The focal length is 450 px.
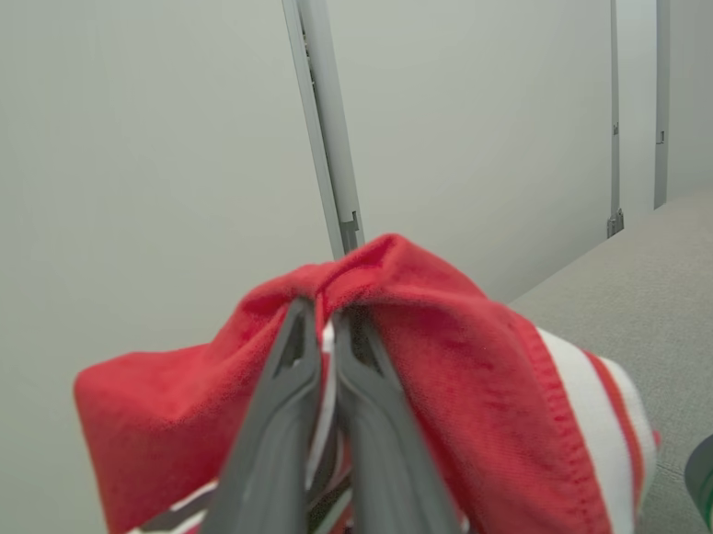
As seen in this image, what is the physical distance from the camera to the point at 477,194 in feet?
3.287

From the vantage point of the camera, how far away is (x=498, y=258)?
1092mm

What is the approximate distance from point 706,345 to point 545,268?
800 mm

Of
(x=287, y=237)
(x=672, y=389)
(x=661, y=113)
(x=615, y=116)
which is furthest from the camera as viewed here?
(x=615, y=116)

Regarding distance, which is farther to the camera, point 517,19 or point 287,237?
point 517,19

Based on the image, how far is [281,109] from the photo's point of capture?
0.663 m

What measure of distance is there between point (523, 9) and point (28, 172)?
3.329 feet

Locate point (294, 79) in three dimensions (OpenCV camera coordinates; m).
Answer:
(-0.091, -0.280, 0.671)

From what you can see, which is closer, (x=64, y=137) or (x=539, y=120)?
(x=64, y=137)

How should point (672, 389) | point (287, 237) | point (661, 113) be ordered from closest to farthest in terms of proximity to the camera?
point (672, 389)
point (287, 237)
point (661, 113)

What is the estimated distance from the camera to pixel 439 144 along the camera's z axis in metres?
0.893

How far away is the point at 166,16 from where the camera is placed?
1.773 ft

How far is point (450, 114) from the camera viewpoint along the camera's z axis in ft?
2.954

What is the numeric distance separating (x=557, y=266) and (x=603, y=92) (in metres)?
0.520

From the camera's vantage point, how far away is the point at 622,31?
1225mm

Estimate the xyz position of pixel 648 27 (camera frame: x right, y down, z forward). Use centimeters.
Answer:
(75.2, -62.0, 117.0)

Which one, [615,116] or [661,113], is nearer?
[661,113]

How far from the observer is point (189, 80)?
568mm

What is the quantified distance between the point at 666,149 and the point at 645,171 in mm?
96

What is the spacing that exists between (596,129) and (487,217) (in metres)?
0.565

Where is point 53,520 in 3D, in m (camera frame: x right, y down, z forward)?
(-0.372, 0.313, 0.519)

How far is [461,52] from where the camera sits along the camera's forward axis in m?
0.893

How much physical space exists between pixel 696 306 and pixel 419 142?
513mm
